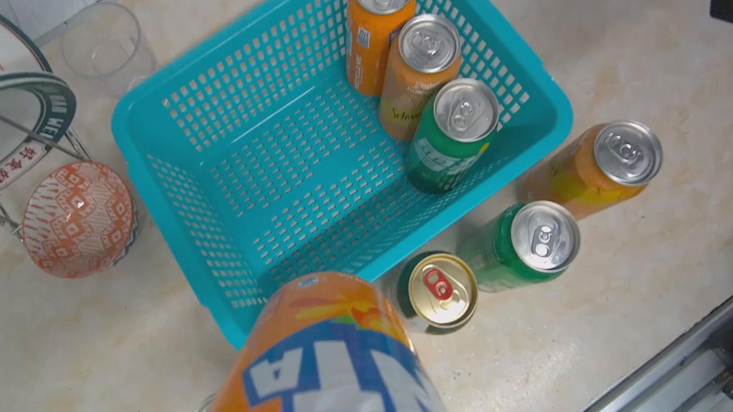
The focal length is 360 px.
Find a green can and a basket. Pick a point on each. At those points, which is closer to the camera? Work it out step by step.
Green can: at (455, 134), depth ≈ 30.2 cm
Basket: at (265, 163), depth ≈ 42.5 cm
Depths: 30.2 < 42.5
Closer: green can
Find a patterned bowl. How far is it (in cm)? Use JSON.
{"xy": [79, 217], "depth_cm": 41.1}
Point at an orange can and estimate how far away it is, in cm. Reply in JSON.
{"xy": [380, 8], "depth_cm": 32.5}
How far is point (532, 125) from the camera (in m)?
0.335
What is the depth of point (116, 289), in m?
0.409
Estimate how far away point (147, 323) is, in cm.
40.1
